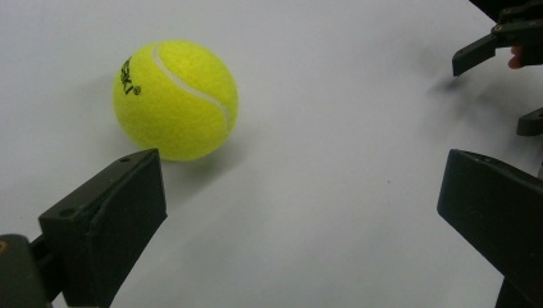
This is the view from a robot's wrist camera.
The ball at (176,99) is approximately 60 millimeters in width.
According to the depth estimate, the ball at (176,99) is 127 millimeters from the camera.
